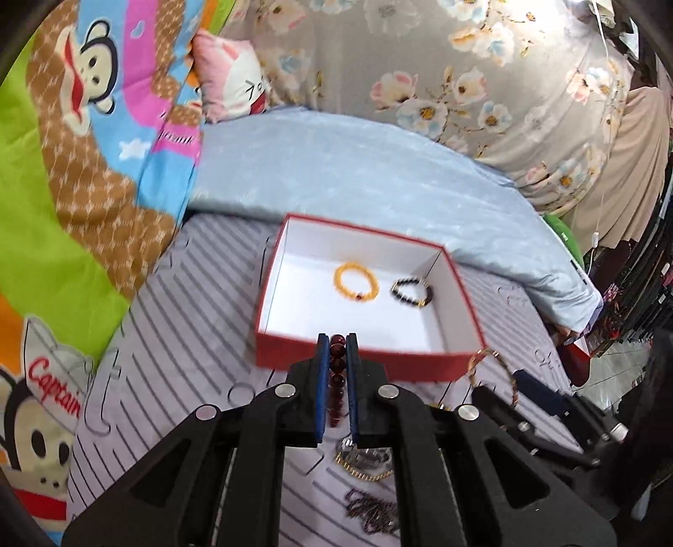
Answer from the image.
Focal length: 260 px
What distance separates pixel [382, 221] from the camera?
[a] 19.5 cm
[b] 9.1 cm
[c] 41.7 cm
[c]
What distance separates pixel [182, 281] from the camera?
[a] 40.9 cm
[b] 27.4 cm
[b]
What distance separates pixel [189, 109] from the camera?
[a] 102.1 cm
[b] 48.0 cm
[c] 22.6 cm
[b]
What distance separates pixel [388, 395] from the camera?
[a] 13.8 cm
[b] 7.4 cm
[b]
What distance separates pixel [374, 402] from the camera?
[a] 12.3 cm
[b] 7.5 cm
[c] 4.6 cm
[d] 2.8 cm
[b]
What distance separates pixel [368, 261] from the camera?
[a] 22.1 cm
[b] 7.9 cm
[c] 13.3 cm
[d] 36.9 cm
[d]
